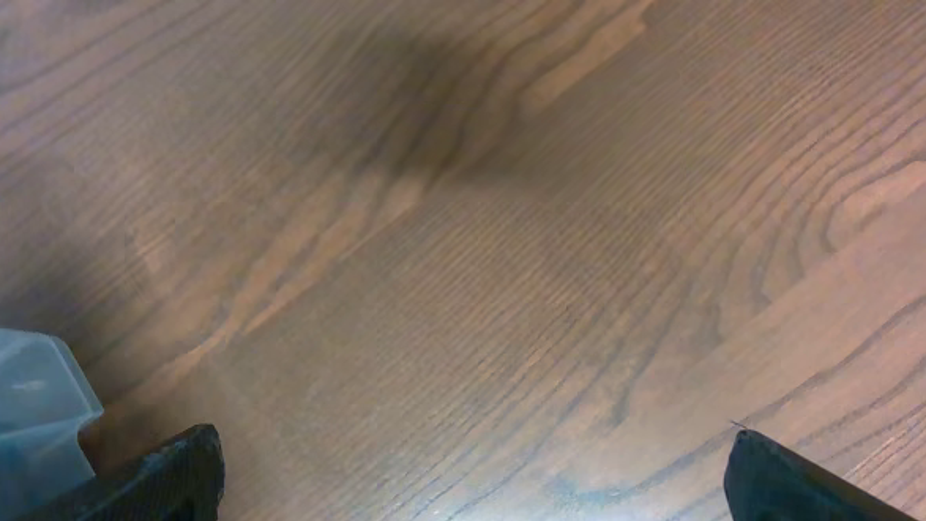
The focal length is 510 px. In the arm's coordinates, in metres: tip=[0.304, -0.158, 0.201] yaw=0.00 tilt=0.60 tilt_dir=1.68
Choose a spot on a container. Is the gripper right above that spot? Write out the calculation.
Container: at (29, 401)
Spot straight below the gripper: (500, 399)
Offset right in the image: about -0.291 m
Offset up in the image: about -0.006 m
Image right, in the arm's axes = (cos(yaw), sin(yaw)) = (cos(0.00), sin(0.00)) = (1.000, 0.000)
Image up, in the arm's axes = (-sin(yaw), cos(yaw)) = (0.000, 1.000)
Move = offset right * image right + offset up * image up = -0.291 * (1.000, 0.000) + (-0.006) * (0.000, 1.000) = (-0.291, -0.006) m
Target = tip + move = (0.304, -0.158) + (-0.291, -0.006) = (0.013, -0.164) m
Distance to move = sqrt((-0.291)^2 + (-0.006)^2) = 0.291 m
Lined up (within 0.02 m)? 0.291 >= 0.02, so no
